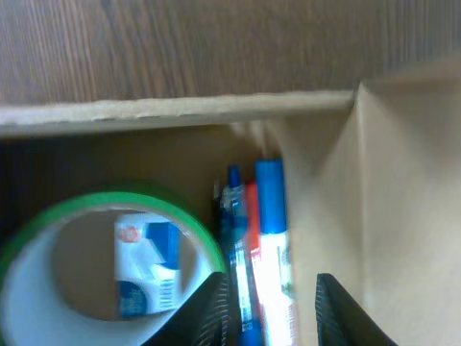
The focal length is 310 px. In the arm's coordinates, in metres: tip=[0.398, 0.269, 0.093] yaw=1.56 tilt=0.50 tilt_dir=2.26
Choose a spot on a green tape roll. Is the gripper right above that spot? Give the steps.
Green tape roll: at (16, 269)
Going straight down, the gripper lands at: (213, 217)
Gap right in the image ~ -0.083 m
Gap up in the image ~ -0.006 m
Image right, in the arm's axes = (cos(yaw), sin(yaw)) = (cos(1.56), sin(1.56)) = (0.011, 1.000)
Image up, in the arm's axes = (-sin(yaw), cos(yaw)) = (-1.000, 0.011)
Move = gap right * image right + gap up * image up = -0.083 * (0.011, 1.000) + (-0.006) * (-1.000, 0.011) = (0.005, -0.083) m
Goal = tip + move = (0.398, 0.269) + (0.005, -0.083) = (0.403, 0.186) m
Distance to move = sqrt(0.005**2 + (-0.083)**2) = 0.083 m
Lined up (within 0.02 m)? 0.083 >= 0.02, so no
